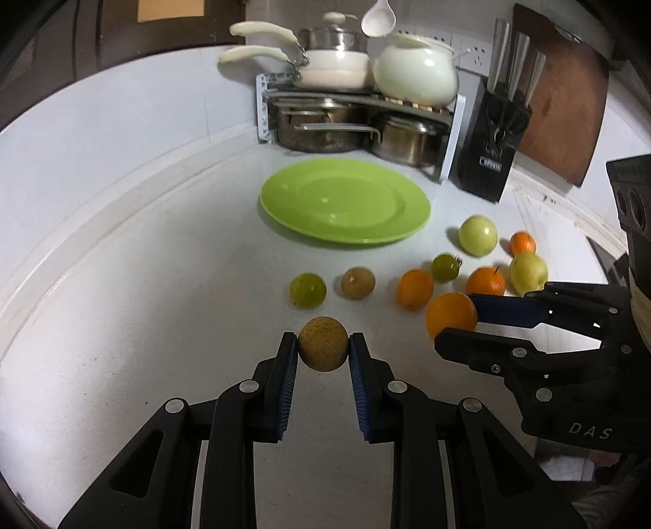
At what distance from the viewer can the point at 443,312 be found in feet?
0.427

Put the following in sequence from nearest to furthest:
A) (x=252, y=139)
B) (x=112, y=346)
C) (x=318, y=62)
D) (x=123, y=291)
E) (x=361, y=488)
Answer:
(x=361, y=488) < (x=112, y=346) < (x=123, y=291) < (x=318, y=62) < (x=252, y=139)

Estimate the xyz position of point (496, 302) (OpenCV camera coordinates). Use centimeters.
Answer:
(10.7, 1.6, 12.6)

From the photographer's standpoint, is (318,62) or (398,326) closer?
(398,326)

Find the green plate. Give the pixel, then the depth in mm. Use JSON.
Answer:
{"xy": [285, 212], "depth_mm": 281}

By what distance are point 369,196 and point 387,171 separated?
7.6 cm

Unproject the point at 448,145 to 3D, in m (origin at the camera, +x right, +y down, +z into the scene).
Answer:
(0.205, -0.213, 0.331)

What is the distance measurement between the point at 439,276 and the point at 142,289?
303mm

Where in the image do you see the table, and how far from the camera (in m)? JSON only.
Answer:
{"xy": [143, 285], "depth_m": 0.216}

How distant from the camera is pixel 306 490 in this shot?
0.364ft

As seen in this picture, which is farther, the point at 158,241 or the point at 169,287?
the point at 158,241

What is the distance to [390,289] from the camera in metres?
0.224

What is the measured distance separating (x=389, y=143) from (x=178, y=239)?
1.326 ft

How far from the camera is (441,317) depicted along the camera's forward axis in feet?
0.425

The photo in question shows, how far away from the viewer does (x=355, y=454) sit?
12.9cm

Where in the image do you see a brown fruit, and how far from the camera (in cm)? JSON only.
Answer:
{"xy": [324, 344], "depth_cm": 11.2}

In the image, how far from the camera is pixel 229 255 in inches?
9.84

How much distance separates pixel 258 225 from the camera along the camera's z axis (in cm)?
28.7

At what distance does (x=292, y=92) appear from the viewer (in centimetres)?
38.3

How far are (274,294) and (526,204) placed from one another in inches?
21.93
